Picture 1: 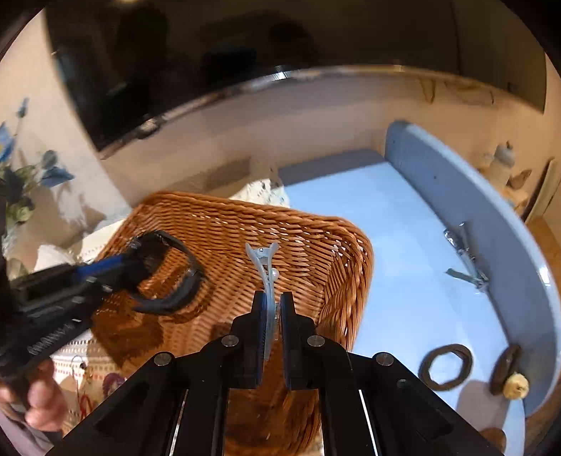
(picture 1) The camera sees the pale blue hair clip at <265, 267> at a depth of 14.7 cm.
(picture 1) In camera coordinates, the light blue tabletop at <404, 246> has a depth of 21.6 cm.
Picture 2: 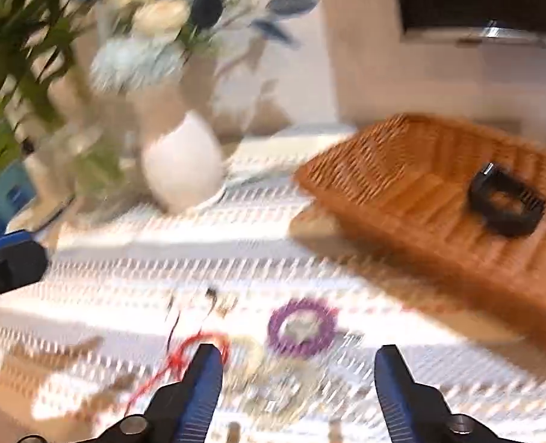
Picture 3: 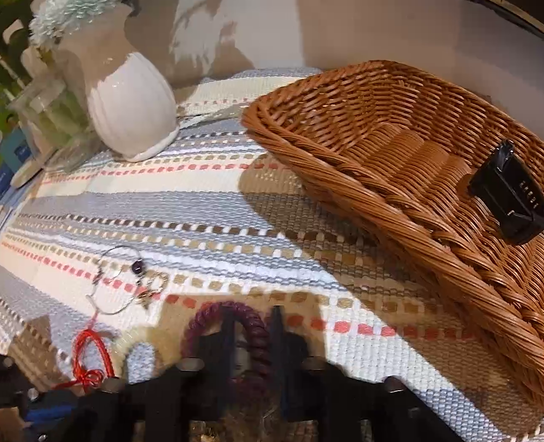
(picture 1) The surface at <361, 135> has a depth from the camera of 33.3 cm.
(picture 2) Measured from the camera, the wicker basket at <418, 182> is 35.6 cm away.
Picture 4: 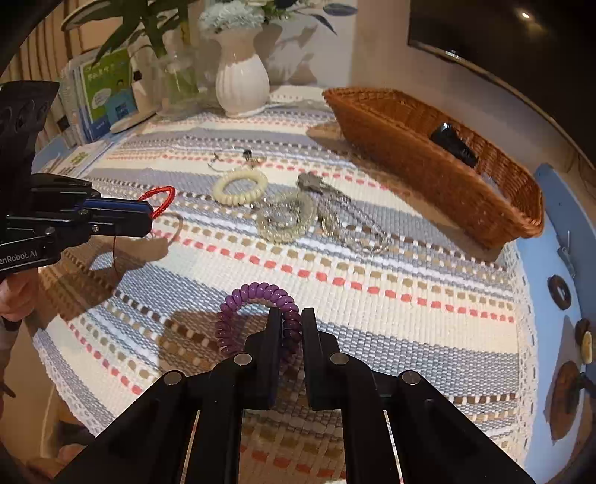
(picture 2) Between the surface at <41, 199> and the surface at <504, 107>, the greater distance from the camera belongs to the surface at <41, 199>.
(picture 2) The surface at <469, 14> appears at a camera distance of 25.8 cm.
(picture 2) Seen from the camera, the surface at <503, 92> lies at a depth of 37.6 cm.
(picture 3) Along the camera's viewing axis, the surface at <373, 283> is 13.6 cm out.
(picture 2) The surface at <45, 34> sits 34.6 cm from the camera.
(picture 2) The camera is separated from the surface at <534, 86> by 35.5 cm.
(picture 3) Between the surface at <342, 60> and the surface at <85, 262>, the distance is 34.2 cm.
